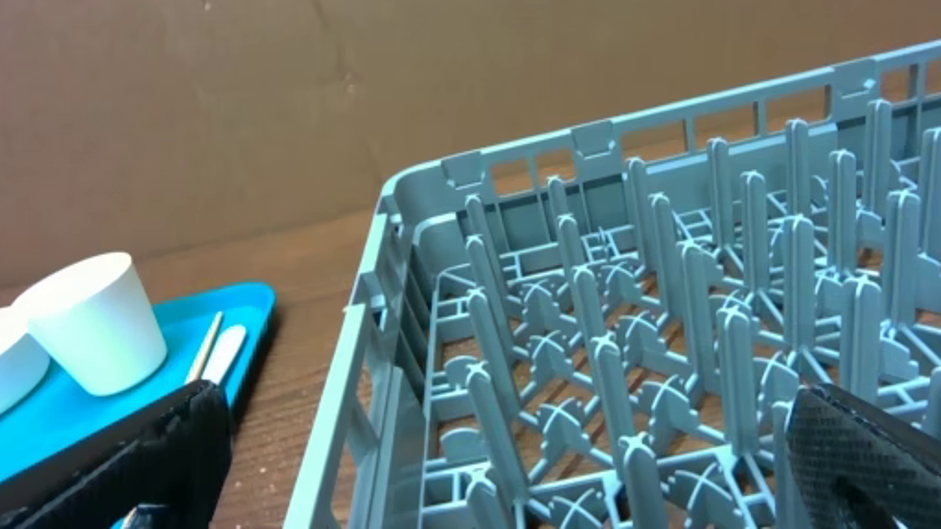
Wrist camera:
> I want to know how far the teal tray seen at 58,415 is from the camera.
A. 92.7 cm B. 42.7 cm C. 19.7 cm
B.
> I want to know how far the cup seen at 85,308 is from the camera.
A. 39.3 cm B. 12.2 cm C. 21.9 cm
A.
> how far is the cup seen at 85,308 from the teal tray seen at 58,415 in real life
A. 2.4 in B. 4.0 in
B.
